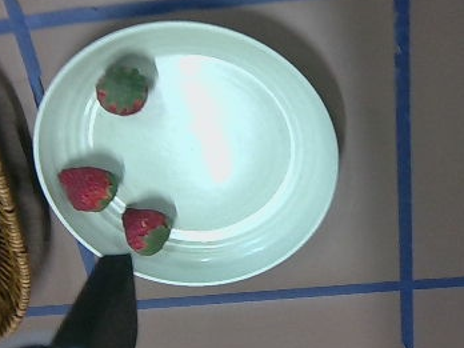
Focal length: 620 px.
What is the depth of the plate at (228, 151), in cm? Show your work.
Actual size ≈ 19.3 cm
Edge pixels: (52, 83), (320, 221)
Size in pixels = √((320 − 52)² + (221 − 83)²) = 301 px
Distance from the camera = focal length × actual size / size in pixels = 620 × 19.3 / 301 = 39.8 cm
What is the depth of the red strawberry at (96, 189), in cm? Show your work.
Actual size ≈ 3.4 cm
Edge pixels: (64, 189), (116, 189)
Size in pixels = 116 − 64 = 52 px
Distance from the camera = focal length × actual size / size in pixels = 620 × 3.4 / 52 = 40.5 cm
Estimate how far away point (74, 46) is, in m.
0.397
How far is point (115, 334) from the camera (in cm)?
12.6
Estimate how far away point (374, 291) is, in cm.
47.5
